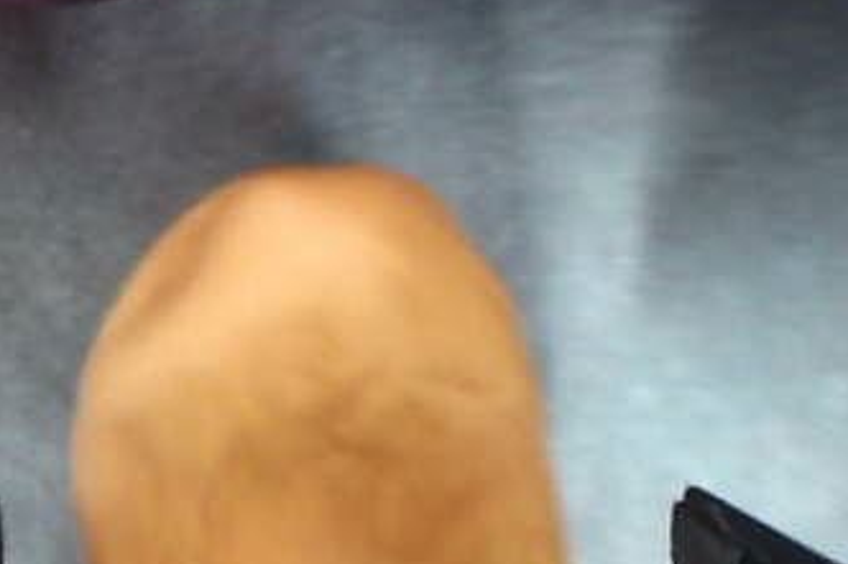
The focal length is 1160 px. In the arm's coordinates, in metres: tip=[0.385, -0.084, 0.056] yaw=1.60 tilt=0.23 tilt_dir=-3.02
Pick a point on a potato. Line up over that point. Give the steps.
Potato: pixel (323, 539)
Where the gripper would land: (340, 531)
Gap right in the image ~ -0.002 m
Gap up in the image ~ 0.004 m
Image right, in the arm's axes = (cos(yaw), sin(yaw)) = (cos(1.60), sin(1.60)) = (-0.029, 1.000)
Image up, in the arm's axes = (-sin(yaw), cos(yaw)) = (-1.000, -0.029)
Move = gap right * image right + gap up * image up = -0.002 * (-0.029, 1.000) + 0.004 * (-1.000, -0.029) = (-0.004, -0.002) m
Goal = tip + move = (0.385, -0.084) + (-0.004, -0.002) = (0.381, -0.086) m
Distance to move = sqrt((-0.004)**2 + (-0.002)**2) = 0.004 m
Already lined up (within 0.02 m)? 0.004 < 0.02, so yes
